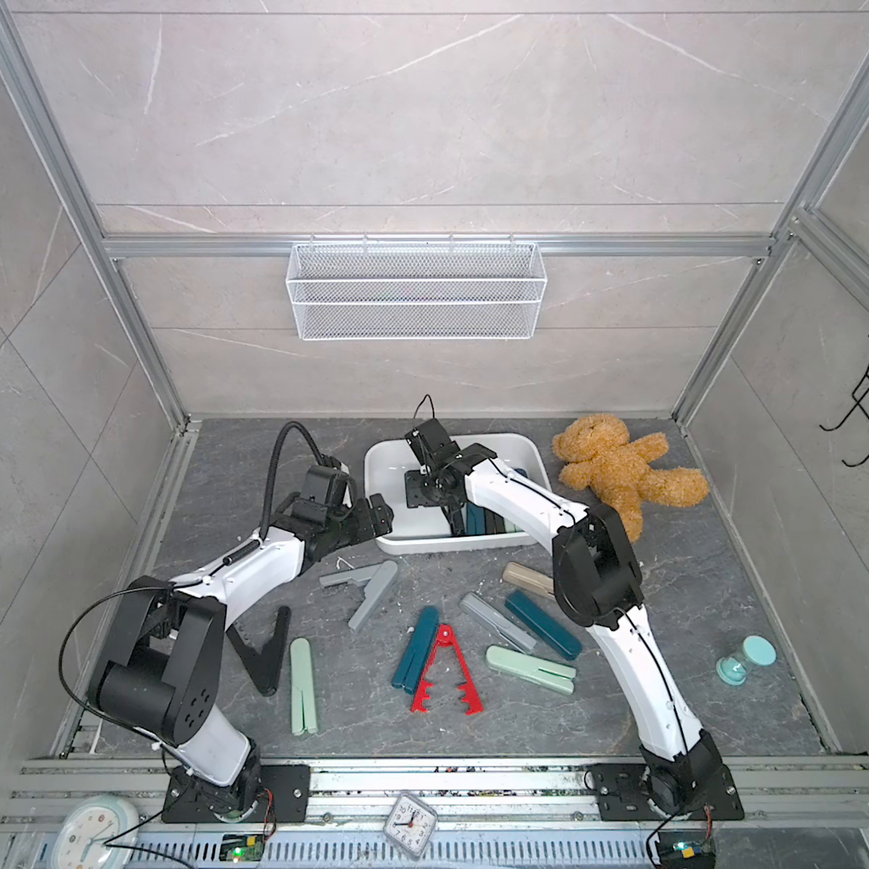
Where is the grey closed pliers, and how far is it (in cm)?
(516, 636), 86.5 cm
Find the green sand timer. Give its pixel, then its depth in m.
(756, 649), 0.793 m
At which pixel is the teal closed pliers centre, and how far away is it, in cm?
(418, 655), 85.8 cm
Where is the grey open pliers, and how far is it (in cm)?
(380, 576), 95.3 cm
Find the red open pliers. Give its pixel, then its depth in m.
(445, 637), 0.875 m
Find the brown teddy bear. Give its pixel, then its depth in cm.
(599, 453), 107.0 cm
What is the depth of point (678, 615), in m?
0.93
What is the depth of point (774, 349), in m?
0.98
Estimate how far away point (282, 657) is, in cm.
87.9
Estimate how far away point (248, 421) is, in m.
1.23
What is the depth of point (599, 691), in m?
0.85
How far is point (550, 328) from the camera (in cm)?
108.3
